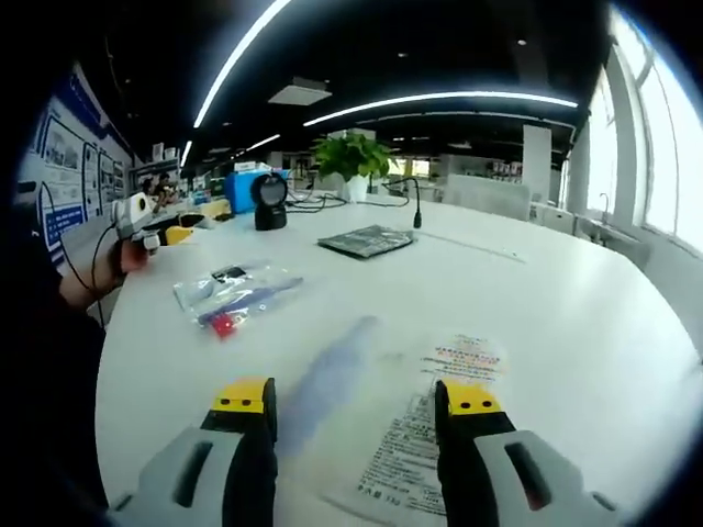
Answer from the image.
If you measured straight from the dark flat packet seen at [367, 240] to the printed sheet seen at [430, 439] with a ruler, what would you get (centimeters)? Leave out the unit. 33.4
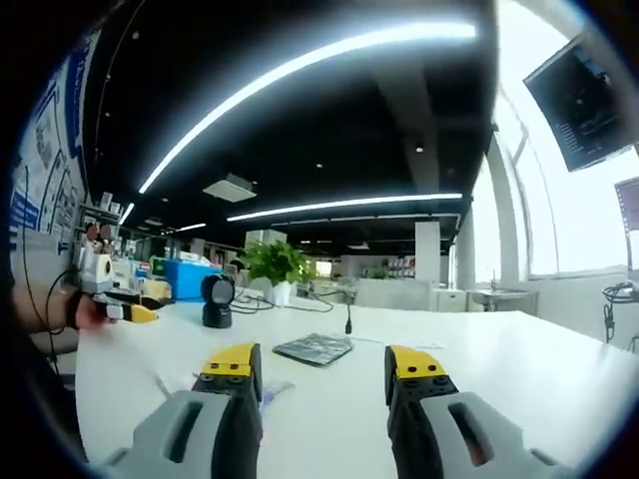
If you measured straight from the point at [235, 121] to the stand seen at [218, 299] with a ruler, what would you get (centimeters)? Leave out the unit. 279.4
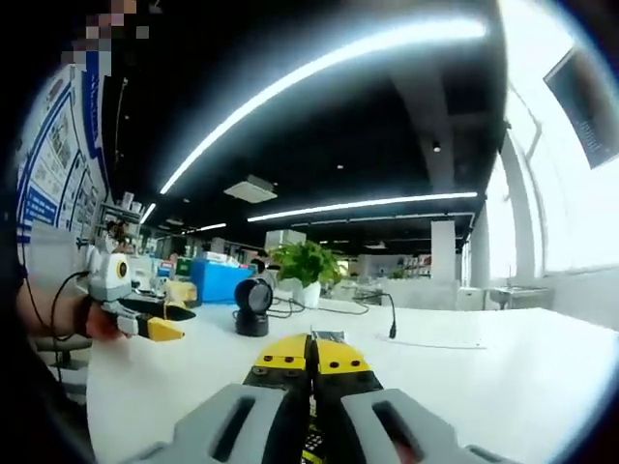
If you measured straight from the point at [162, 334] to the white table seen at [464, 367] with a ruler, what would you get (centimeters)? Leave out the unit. 45.9
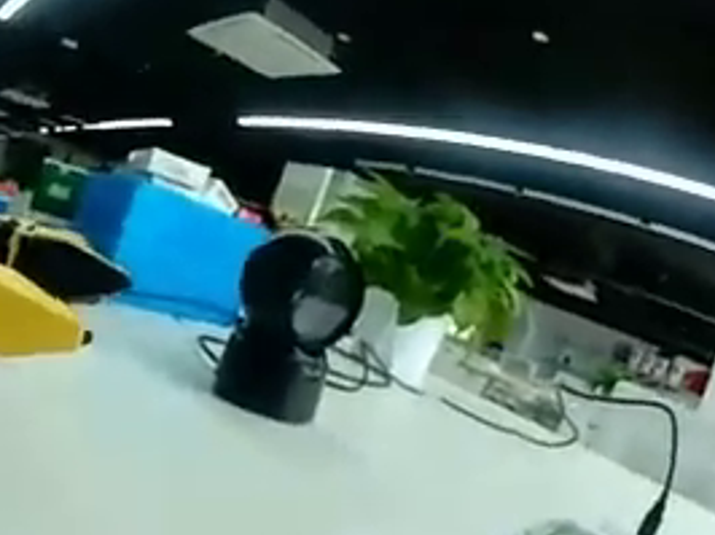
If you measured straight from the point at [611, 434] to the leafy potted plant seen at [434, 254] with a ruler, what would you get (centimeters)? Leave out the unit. 57.0
